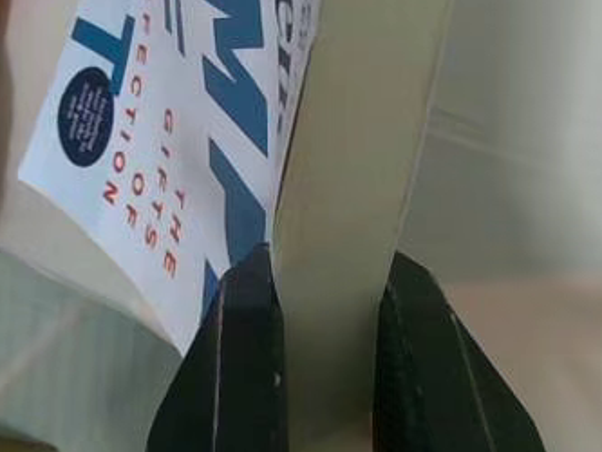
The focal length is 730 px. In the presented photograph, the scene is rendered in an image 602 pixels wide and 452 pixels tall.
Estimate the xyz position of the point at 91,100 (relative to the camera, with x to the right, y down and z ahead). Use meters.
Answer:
(-0.070, -0.042, 0.237)

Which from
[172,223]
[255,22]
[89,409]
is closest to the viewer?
[255,22]

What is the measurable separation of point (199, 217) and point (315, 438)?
0.081 meters

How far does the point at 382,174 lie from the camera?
0.082 m

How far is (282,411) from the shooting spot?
73 mm

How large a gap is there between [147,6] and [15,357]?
795 millimetres

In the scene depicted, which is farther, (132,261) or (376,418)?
(132,261)

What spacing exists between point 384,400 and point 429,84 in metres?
0.035

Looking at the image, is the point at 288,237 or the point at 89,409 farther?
the point at 89,409

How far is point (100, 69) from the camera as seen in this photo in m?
0.233

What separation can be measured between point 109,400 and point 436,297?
835mm

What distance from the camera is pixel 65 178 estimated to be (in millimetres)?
249

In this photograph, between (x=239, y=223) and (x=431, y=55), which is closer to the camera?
(x=431, y=55)

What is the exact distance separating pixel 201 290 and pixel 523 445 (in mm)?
99

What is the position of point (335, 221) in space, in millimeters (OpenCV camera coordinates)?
(4, -1, 82)

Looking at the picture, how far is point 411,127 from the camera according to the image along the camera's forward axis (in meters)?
0.081

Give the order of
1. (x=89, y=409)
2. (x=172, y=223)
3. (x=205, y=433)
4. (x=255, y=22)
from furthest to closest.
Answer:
1. (x=89, y=409)
2. (x=172, y=223)
3. (x=255, y=22)
4. (x=205, y=433)

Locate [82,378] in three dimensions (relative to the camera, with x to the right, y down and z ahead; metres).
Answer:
(-0.260, 0.180, 0.867)

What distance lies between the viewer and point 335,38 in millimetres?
76

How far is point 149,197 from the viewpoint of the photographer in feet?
0.639

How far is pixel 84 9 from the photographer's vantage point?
0.250 meters

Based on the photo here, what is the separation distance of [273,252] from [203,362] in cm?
1.5

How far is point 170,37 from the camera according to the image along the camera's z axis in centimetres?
17.5
